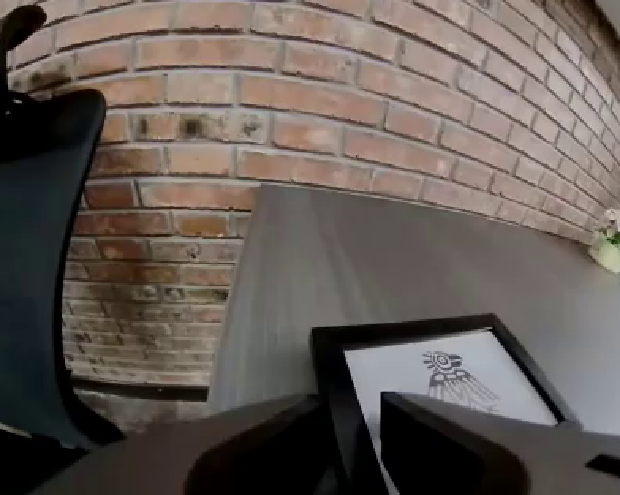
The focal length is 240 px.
How much distance separates the camera from the brick wall at (318,57)? Give it in cm. Reply in plain English. I'd estimate 33.3 cm.
Which has the lower depth value, point (546,188) or point (446,68)? Reply in plain English. The nearer one is point (446,68).
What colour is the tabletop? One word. Grey
I need to know which of point (476,214) and point (245,247) is farther from the camera. Reply in plain English. Point (476,214).
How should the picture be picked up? Grip it by the frame's edge.
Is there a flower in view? Yes, there are flowers at the right edge.
